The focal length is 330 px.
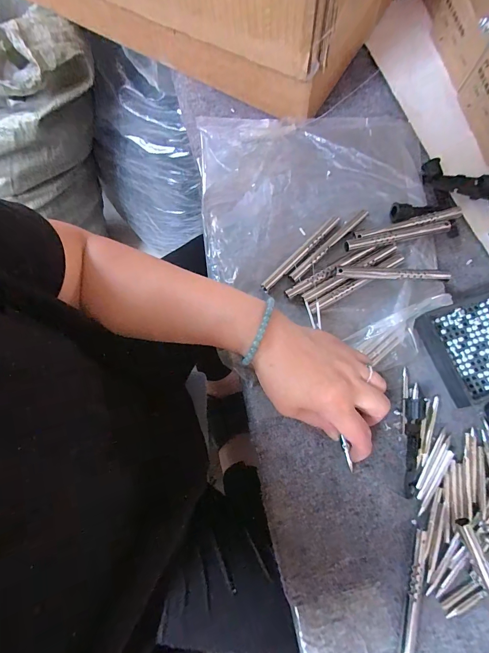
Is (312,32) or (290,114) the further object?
(290,114)

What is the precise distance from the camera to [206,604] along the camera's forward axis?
0.40 metres

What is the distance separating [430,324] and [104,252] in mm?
307

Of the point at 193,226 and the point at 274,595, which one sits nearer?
the point at 274,595

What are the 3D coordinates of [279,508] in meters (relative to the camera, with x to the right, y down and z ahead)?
(0.031, 0.157, 0.284)

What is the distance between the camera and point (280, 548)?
27.7 centimetres

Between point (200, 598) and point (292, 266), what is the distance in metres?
0.42

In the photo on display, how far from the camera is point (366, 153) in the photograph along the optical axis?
14.44 inches

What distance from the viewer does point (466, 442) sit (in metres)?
0.29

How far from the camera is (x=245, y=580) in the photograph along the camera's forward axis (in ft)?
1.37

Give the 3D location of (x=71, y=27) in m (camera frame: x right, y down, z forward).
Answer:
(-0.242, -0.418, 0.465)

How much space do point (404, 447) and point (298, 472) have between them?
9.6 centimetres

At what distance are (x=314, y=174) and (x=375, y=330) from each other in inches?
7.32

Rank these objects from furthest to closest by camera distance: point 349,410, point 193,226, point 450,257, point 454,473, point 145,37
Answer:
1. point 193,226
2. point 145,37
3. point 450,257
4. point 454,473
5. point 349,410

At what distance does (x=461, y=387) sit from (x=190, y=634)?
0.41m

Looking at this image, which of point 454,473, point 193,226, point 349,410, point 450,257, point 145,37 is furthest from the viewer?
point 193,226

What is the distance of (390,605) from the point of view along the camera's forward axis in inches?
10.33

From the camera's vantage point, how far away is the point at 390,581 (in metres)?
0.27

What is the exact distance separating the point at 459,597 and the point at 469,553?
3.4 centimetres

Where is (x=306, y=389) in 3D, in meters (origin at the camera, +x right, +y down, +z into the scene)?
(0.048, 0.049, 0.255)

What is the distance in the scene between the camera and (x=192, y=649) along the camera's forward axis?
1.210 ft

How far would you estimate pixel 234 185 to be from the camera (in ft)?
1.18

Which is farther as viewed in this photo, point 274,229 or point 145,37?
point 145,37
